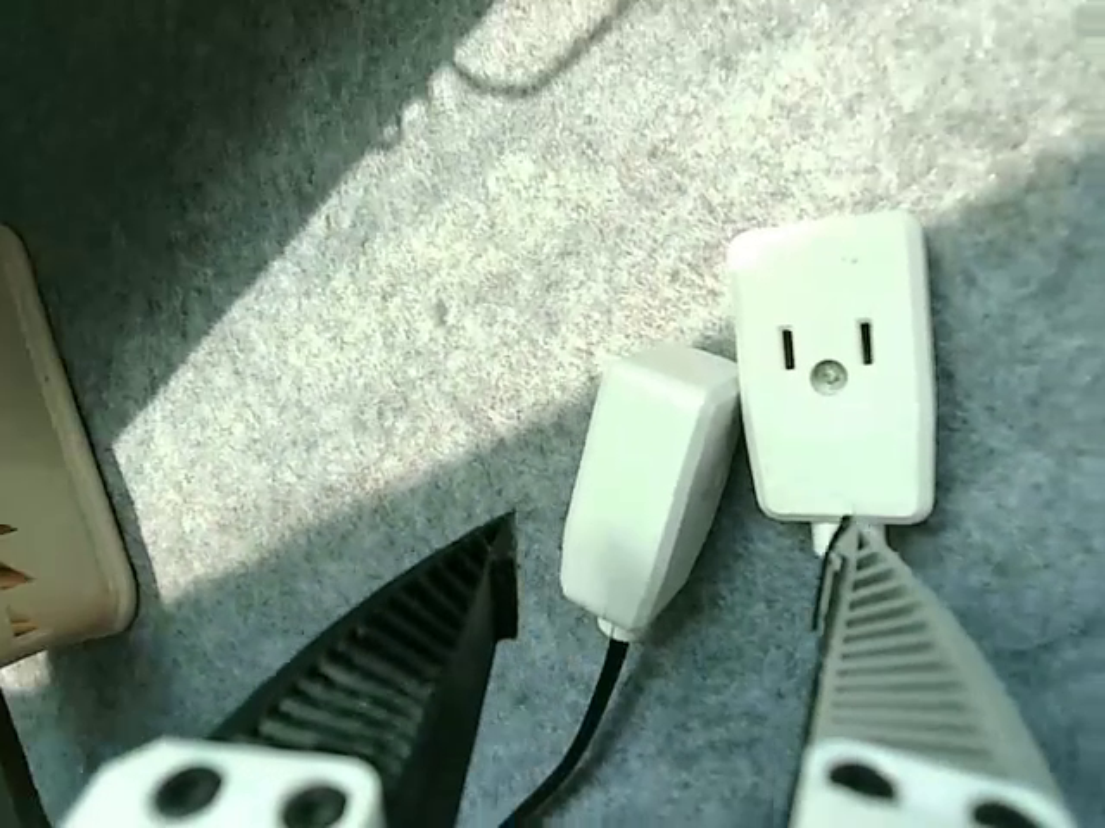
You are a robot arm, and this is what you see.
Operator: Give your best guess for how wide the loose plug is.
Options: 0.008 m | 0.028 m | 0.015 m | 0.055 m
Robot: 0.028 m
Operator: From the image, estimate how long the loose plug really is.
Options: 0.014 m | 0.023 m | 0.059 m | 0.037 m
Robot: 0.059 m
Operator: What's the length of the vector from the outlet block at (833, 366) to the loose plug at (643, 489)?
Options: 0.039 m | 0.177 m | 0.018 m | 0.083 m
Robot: 0.039 m
